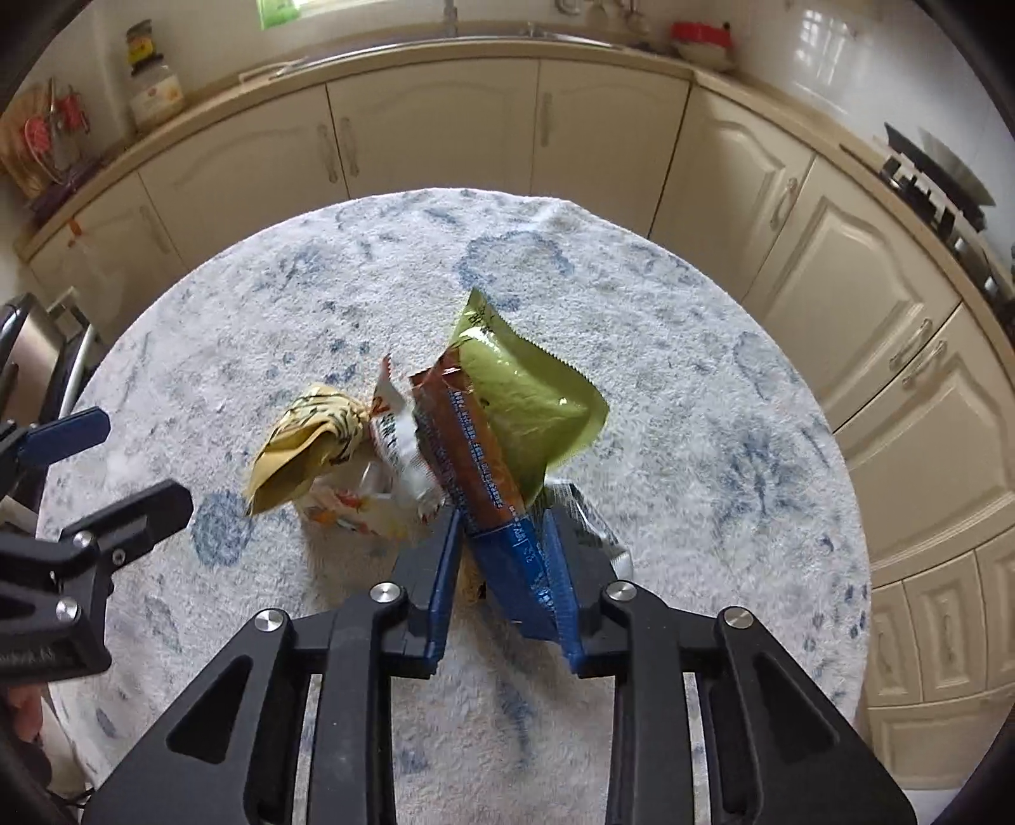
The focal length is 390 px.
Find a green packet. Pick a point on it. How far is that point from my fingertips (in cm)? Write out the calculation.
Where the fingertips would meet: at (500, 525), depth ~ 12.9 cm
Green packet: at (544, 410), depth ~ 12.2 cm
Ahead = object depth - fingertip depth = 12.2 - 12.9 = -0.7 cm
Right of the fingertips ~ 1.4 cm
Down from the fingertips ~ -3.8 cm
Distance = sqrt(ahead**2 + right**2 + down**2) = sqrt((-0.7)**2 + 1.4**2 + (-3.8)**2) = 4.1 cm
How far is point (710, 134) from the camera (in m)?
0.669
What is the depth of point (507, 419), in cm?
12.4
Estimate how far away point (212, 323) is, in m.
0.209
